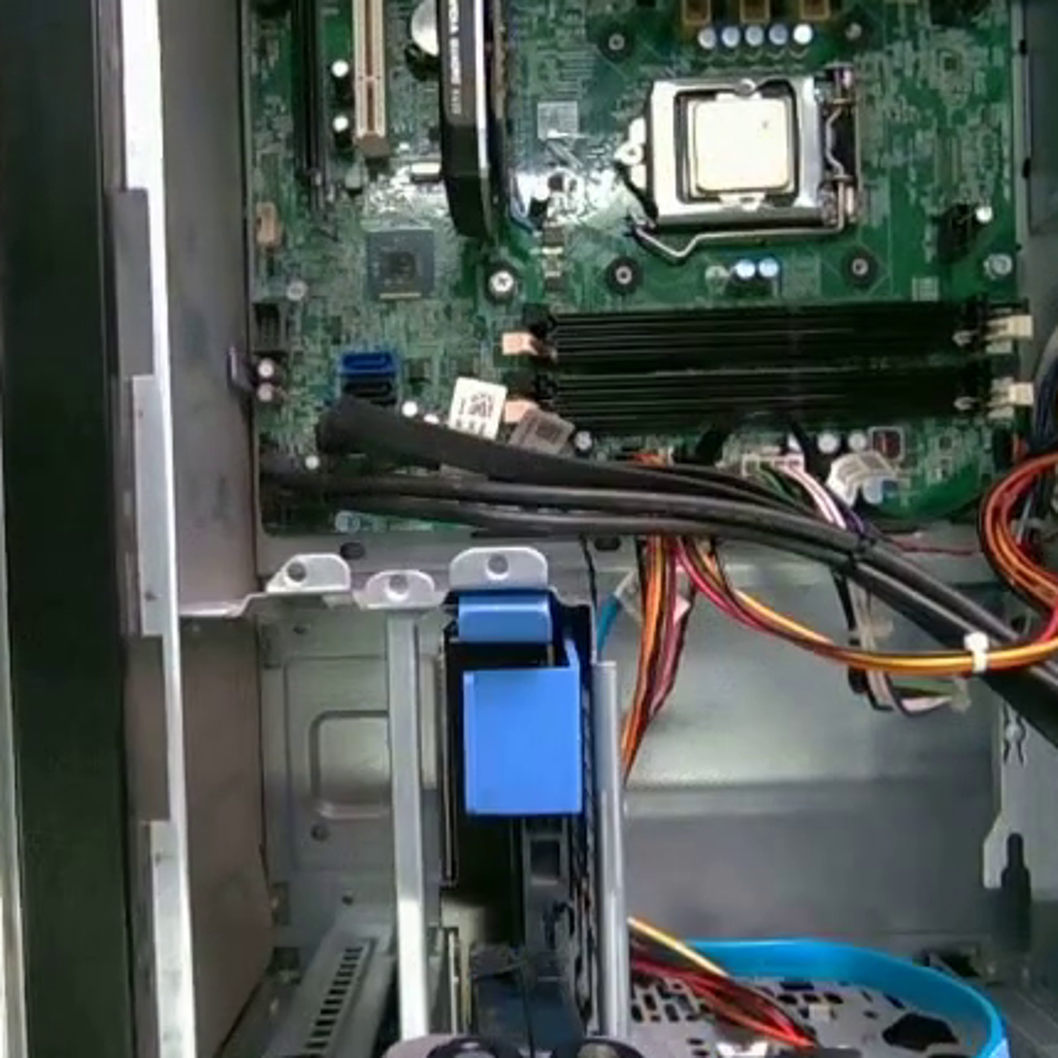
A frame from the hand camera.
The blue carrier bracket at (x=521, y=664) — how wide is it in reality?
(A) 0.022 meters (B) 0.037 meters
(A)
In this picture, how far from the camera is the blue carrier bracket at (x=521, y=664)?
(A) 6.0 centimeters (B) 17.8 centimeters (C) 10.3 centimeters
(B)
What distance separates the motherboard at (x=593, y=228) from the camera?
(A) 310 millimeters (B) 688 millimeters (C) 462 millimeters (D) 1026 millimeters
(A)
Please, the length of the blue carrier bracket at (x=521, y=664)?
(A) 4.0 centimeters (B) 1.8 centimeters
(A)
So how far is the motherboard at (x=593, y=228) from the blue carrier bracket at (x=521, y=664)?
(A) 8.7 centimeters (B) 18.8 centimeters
(B)
